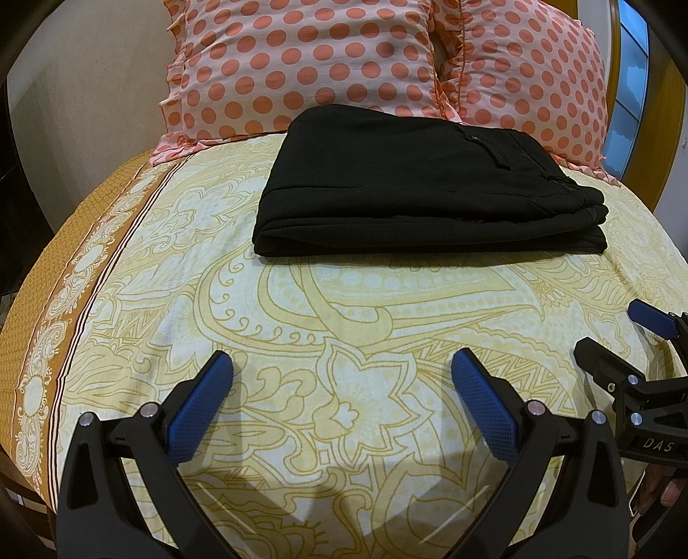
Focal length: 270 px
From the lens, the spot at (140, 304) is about 13.4 cm away.
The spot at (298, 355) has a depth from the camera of 11.5 cm.
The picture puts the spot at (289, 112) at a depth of 31.2 cm.
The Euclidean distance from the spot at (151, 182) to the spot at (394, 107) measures 35.1 cm.
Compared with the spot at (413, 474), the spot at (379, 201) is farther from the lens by 6.3 cm.
